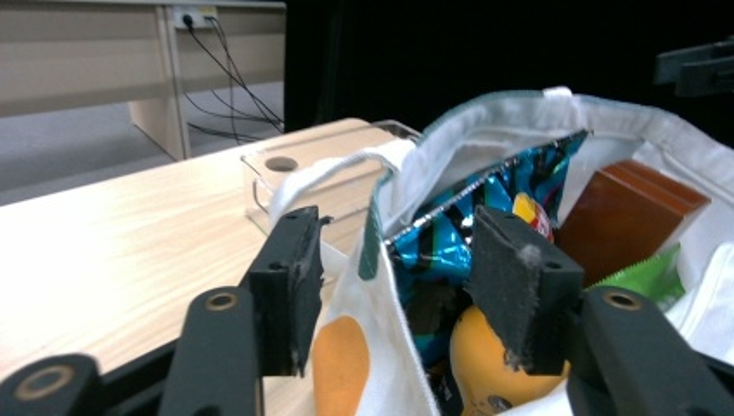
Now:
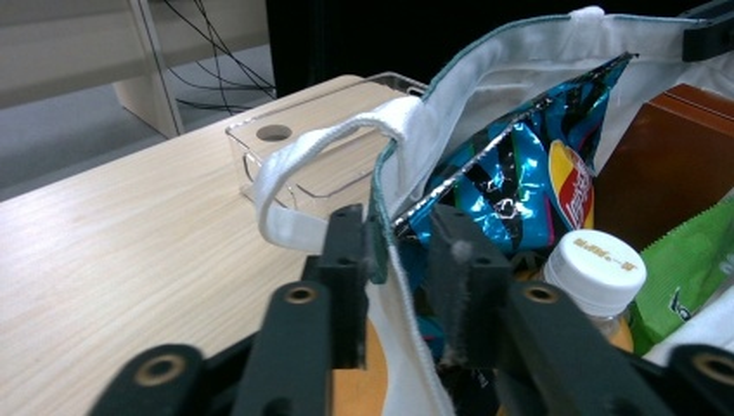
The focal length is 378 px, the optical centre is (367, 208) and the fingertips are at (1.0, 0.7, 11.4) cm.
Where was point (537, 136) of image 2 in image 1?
[505, 188]
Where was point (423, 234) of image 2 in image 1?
[405, 256]
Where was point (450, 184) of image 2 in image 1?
[431, 219]
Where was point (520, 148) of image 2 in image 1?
[490, 196]
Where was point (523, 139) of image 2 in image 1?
[494, 189]
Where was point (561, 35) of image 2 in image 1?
[536, 108]
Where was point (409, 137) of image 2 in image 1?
[403, 171]
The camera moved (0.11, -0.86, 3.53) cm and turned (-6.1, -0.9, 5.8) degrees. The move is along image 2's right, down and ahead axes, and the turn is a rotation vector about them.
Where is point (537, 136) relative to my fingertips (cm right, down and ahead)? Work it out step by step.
Same point in image 1: (505, 188)
Lens distortion: small
Without the rotation = (505, 188) rotated by (6.1, 0.9, -5.8) degrees = (509, 133)
Disparity in x = 509 − 537 = -28 px
Pixels from centre = 509 − 367 = 142 px
Depth = (focal length × move right − pixels from centre × move ahead) ÷ disparity = (378 × 0.11 − 142 × 3.53) ÷ (-28) = (41.58 − 501.26) ÷ (-28) = -459.68 ÷ (-28) = 16.4 cm
Right of the camera = (x − centre x) × depth ÷ focal length = (537 − 367) × 16.4 ÷ 378 = 7.4 cm
Down from the camera = (y − centre y) × depth ÷ focal length = (136 − 208) × 16.4 ÷ 378 = -3.1 cm
Offset = (right, down, depth) − fingertips = (7.4, -3.1, 16.4) − (1.0, 0.7, 11.4) = (6.4, -3.8, 5.0) cm
Would the fingertips close on that exact spot? no
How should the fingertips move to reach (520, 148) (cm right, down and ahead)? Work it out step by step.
Same point in image 1: (490, 196)
Lens distortion: small
Without the rotation = (490, 196) rotated by (6.1, 0.9, -5.8) degrees = (494, 142)
Disparity in x = 494 − 520 = -26 px
Pixels from centre = 494 − 367 = 127 px
Depth = (focal length × move right − pixels from centre × move ahead) ÷ disparity = (378 × 0.11 − 127 × 3.53) ÷ (-26) = (41.58 − 448.31) ÷ (-26) = -406.73 ÷ (-26) = 15.6 cm
Right of the camera = (x − centre x) × depth ÷ focal length = (520 − 367) × 15.6 ÷ 378 = 6.3 cm
Down from the camera = (y − centre y) × depth ÷ focal length = (148 − 208) × 15.6 ÷ 378 = -2.5 cm
Offset = (right, down, depth) − fingertips = (6.3, -2.5, 15.6) − (1.0, 0.7, 11.4) = (5.3, -3.2, 4.2) cm
Would the fingertips close on that exact spot? no
